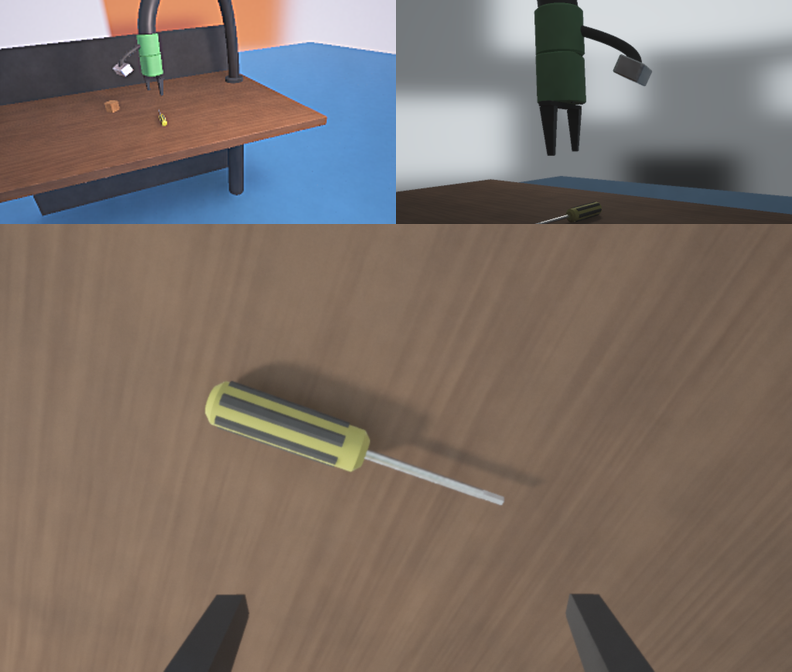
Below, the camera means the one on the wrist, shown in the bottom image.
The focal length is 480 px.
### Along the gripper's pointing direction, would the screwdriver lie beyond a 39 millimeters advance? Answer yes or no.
yes

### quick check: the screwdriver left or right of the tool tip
left

